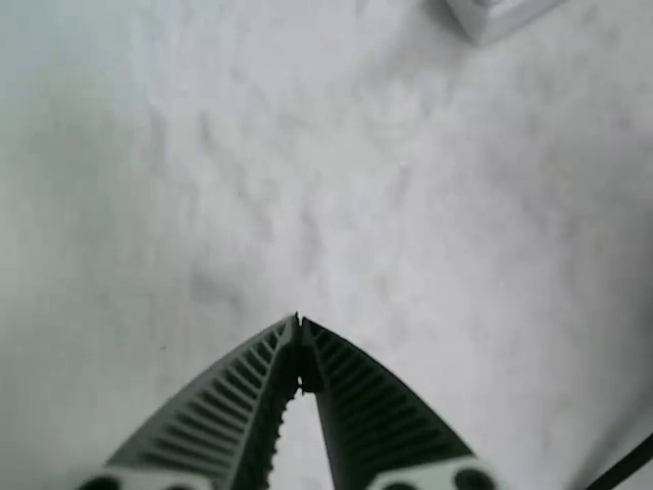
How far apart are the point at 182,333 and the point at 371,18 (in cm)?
12.1

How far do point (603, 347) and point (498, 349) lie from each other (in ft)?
0.10

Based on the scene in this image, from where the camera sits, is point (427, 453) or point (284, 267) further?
point (284, 267)

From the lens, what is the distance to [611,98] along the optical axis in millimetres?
144

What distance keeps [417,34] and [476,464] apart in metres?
0.13

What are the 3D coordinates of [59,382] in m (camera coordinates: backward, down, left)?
(-0.160, 0.049, 0.088)

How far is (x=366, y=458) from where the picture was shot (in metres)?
0.08

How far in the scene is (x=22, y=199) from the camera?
0.534ft

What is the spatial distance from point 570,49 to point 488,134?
3.6cm

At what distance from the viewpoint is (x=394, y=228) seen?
0.15 meters

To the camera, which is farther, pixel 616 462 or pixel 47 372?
pixel 47 372

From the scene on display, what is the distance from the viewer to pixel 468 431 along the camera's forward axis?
14.6cm

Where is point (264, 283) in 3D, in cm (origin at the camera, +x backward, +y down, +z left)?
(-15.3, 1.4, 1.7)

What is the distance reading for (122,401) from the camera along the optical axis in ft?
0.52

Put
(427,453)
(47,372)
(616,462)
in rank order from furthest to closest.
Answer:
(47,372) → (616,462) → (427,453)

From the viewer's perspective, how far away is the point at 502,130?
148mm

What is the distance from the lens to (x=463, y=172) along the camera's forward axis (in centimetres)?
14.8

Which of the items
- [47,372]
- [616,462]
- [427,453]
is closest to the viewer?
[427,453]

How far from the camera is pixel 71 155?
0.16m

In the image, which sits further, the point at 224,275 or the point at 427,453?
the point at 224,275

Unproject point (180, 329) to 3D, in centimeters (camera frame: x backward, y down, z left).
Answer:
(-15.6, 3.0, 4.6)

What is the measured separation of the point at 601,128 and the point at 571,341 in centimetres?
6.7

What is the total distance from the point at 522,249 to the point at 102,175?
14.1 cm
